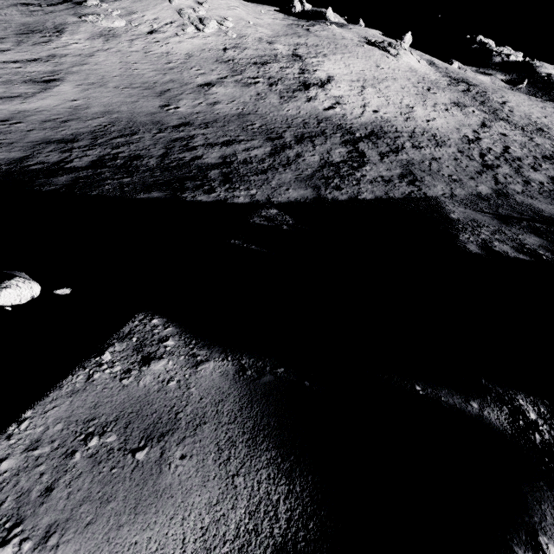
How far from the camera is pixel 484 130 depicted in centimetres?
1989

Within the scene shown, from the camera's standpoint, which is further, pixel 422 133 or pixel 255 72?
pixel 255 72

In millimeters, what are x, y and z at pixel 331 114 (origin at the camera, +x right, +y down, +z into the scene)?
(3256, -9769, 16672)

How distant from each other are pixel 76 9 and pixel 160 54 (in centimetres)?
984

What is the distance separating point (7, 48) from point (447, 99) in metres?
33.7

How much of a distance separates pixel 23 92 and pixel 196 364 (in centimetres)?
1878

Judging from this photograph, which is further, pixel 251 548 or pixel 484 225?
pixel 484 225

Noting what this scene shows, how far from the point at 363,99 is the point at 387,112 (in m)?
2.25

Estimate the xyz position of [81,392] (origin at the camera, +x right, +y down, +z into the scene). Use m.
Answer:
(-0.92, 0.54, 1.30)

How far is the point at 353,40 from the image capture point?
106 ft

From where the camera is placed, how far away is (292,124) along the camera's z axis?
14383 mm

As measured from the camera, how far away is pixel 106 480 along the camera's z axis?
3.29 feet

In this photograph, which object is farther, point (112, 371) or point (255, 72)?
point (255, 72)

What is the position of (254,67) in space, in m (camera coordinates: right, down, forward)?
(-1.66, -15.75, 20.78)

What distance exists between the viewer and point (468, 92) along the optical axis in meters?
31.8

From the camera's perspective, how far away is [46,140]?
9.86 meters

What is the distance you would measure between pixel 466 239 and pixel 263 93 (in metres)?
16.7

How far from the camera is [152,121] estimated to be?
1248 cm

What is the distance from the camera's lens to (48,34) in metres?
18.8

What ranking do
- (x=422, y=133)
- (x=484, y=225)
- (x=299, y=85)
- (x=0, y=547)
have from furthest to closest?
(x=299, y=85) → (x=422, y=133) → (x=484, y=225) → (x=0, y=547)

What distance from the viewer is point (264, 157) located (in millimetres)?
10852

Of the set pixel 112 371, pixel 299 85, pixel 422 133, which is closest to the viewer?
pixel 112 371

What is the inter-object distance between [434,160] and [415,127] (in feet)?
19.7
